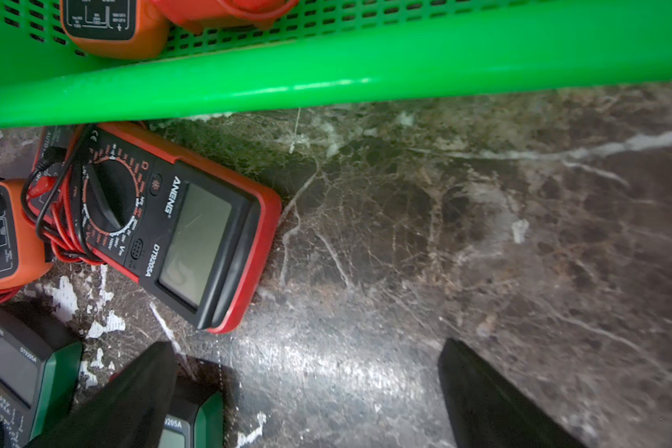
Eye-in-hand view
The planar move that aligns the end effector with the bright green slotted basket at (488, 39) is 4 centimeters to the right and 9 centimeters up.
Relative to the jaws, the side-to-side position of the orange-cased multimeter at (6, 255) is 23 centimeters to the left.
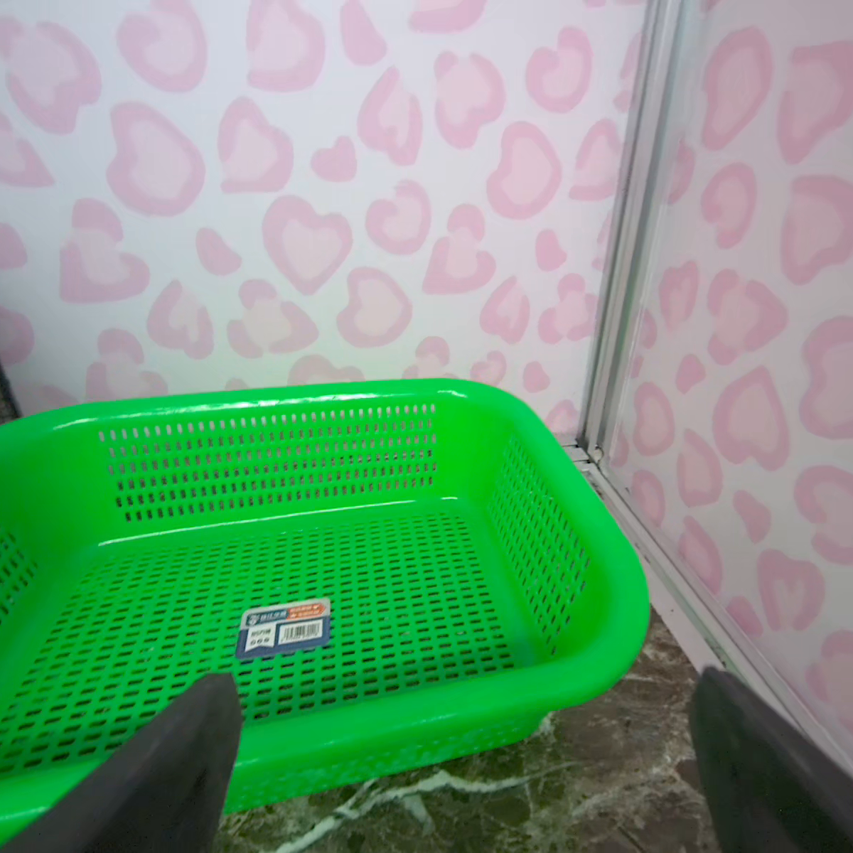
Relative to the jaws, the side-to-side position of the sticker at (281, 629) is 12 centimeters to the left.
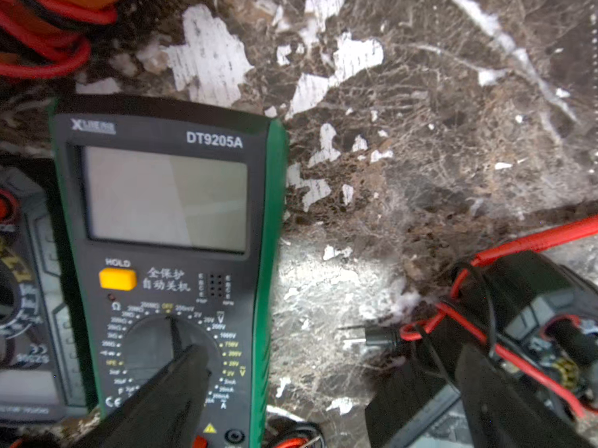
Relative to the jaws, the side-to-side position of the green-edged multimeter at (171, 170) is 6 centimeters to the left.
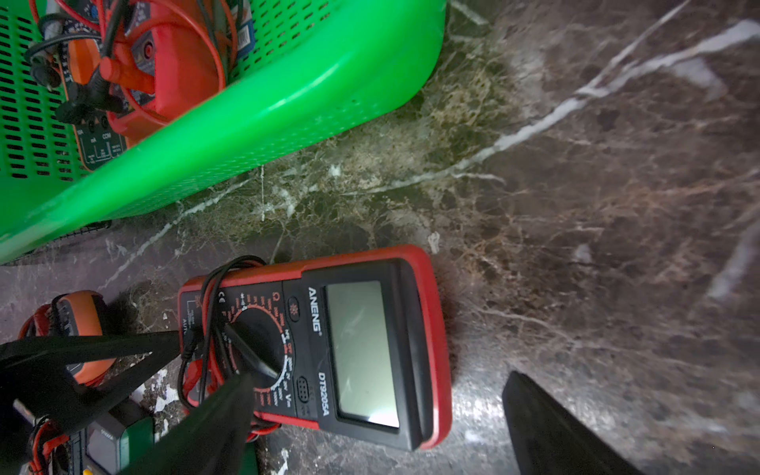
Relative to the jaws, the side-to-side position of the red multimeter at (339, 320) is 2 centimeters to the left.
